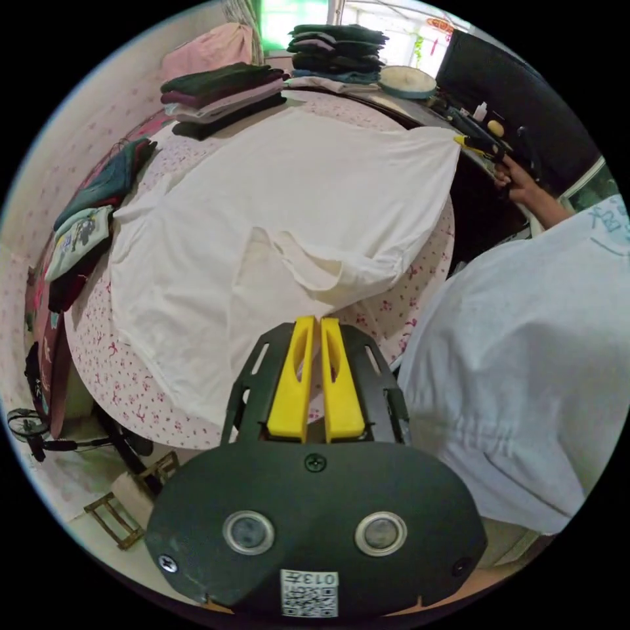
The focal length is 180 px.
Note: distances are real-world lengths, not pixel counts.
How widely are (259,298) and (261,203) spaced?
0.154 metres

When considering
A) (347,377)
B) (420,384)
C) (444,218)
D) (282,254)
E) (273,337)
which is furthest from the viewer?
(444,218)

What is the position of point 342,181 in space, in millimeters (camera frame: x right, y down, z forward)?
(42, -227, 255)

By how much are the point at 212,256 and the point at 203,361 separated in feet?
0.465

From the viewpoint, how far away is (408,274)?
0.772 feet

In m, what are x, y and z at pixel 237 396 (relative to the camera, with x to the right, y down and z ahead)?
(-0.034, 0.033, 0.070)

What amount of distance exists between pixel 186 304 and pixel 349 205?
0.273 m

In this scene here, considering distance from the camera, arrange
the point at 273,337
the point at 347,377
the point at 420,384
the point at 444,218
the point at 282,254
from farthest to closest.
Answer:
the point at 444,218
the point at 282,254
the point at 420,384
the point at 273,337
the point at 347,377

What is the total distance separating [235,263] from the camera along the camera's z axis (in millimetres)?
225

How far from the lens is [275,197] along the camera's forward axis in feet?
0.806

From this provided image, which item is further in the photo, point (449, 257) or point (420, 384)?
point (449, 257)

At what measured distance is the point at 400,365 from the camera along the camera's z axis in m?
0.212

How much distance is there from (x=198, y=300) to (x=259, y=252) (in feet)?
0.340

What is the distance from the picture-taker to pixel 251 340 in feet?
0.684

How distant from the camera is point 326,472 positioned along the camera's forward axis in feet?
0.141

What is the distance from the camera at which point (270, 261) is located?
22.4 cm

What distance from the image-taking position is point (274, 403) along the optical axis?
0.222ft

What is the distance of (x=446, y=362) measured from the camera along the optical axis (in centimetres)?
15.1

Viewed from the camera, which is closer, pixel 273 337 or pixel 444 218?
pixel 273 337

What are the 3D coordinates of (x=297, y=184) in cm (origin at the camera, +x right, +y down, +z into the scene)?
(-3.1, -21.6, 25.1)

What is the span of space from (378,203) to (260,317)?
0.245m

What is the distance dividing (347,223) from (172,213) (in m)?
0.315

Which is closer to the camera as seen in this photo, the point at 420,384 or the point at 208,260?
the point at 420,384
